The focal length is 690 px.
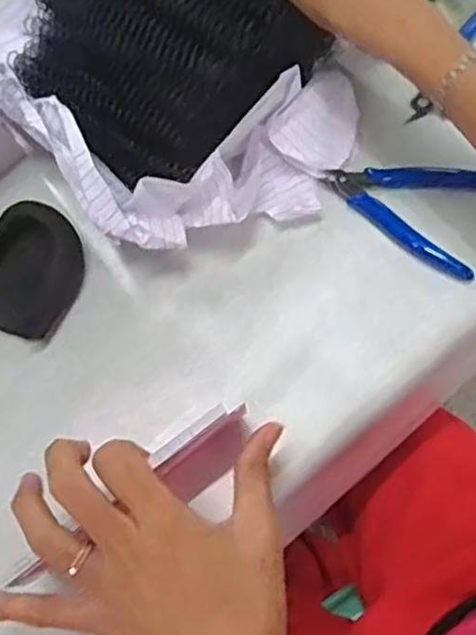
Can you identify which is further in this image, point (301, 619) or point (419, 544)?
point (301, 619)

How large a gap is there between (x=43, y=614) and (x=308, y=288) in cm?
24.1

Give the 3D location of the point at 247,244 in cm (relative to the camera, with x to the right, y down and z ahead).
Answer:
(0.8, -5.0, 47.0)

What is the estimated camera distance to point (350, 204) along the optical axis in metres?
0.469

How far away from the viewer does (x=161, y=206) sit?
432 millimetres

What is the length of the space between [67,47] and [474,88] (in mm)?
266

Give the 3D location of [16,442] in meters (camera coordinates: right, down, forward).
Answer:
(-0.134, 0.077, 0.431)

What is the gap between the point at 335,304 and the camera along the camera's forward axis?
0.442 m

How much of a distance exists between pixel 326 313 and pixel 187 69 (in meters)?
0.173

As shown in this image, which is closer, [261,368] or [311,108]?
[261,368]

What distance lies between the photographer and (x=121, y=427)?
41.9 cm

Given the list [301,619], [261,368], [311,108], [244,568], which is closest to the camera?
[244,568]

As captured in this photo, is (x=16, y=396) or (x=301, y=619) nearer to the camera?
(x=16, y=396)

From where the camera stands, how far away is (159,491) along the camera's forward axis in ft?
1.094

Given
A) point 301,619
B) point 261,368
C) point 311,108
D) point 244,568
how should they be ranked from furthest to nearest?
1. point 301,619
2. point 311,108
3. point 261,368
4. point 244,568

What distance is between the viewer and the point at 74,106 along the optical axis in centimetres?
46.2

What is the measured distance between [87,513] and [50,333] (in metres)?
0.161

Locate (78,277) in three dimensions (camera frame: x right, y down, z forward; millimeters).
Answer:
(-105, -27, 468)

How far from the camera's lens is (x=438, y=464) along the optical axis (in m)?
0.517

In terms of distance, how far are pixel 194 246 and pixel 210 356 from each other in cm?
8.2

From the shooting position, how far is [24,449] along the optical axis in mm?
428

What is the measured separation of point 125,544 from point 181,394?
4.80 inches

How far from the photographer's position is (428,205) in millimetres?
462
